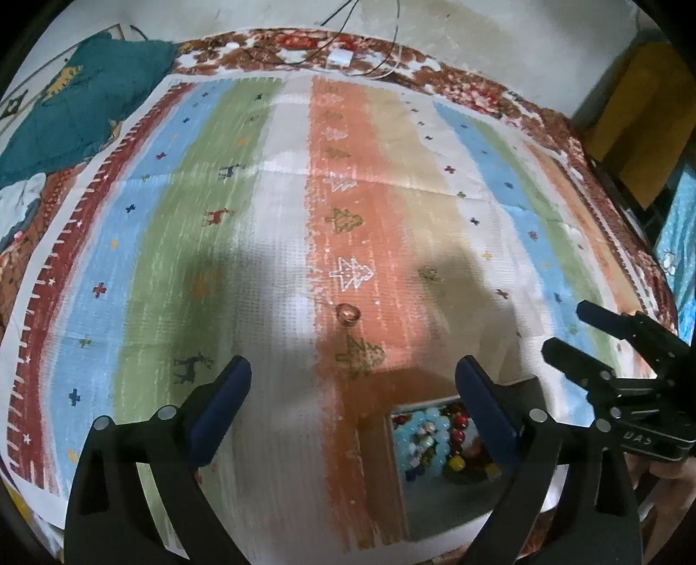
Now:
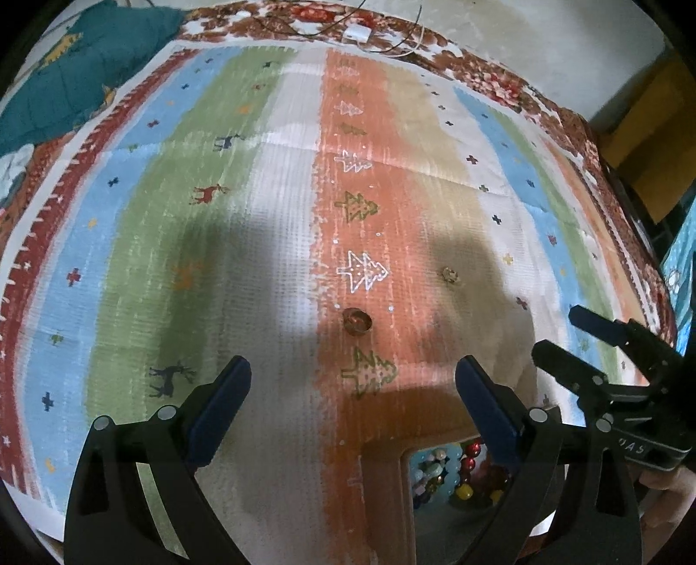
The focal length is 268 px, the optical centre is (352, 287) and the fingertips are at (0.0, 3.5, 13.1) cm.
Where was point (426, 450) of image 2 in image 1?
[416, 423]
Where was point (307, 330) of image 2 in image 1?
[306, 323]
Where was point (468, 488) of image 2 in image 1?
[460, 460]
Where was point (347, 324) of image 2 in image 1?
[339, 317]
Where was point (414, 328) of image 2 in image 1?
[399, 319]
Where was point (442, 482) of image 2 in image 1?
[434, 453]
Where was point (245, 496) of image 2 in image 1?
[253, 470]
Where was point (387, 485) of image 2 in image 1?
[383, 460]
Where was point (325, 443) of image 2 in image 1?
[324, 418]
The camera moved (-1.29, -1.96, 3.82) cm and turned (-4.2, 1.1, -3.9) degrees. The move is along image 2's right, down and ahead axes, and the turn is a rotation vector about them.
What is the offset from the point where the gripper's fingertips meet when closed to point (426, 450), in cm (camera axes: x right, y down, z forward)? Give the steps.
Same point in image 1: (416, 423)
Lens distortion: too large to triangulate
Depth ≈ 11.4 cm
Right of the camera ≈ 3.7 cm
Down from the camera ≈ 8.3 cm
Offset = (right, down, depth) − fingertips = (3.7, 8.3, 11.4) − (0.0, 3.5, 13.1) = (3.7, 4.8, -1.7) cm
Would closing now pinch that exact spot? no
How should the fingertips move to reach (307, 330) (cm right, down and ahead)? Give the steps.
Same point in image 1: (306, 323)
Lens distortion: small
Corrected for the turn = (306, 323) rotated by (4.2, -1.1, 3.9) degrees = (299, 300)
Disparity in y = 300 − 330 = -30 px
Pixels from centre = 300 − 287 = 13 px
Depth = (focal length × move down − pixels from centre × move ahead) / disparity = (268 × (-1.96) − 13 × 3.82) / (-30) = (-525.28 − 49.66) / (-30) = -574.94 / (-30) = 19.2 cm
Right of the camera = (x − centre x) × depth / focal length = (307 − 352) × 19.2 / 268 = -3.2 cm
Down from the camera = (y − centre y) × depth / focal length = (330 − 287) × 19.2 / 268 = 3.1 cm
Offset = (right, down, depth) − fingertips = (-3.2, 3.1, 19.2) − (0.0, 3.5, 13.1) = (-3.2, -0.4, 6.1) cm
Would closing now pinch that exact spot? no
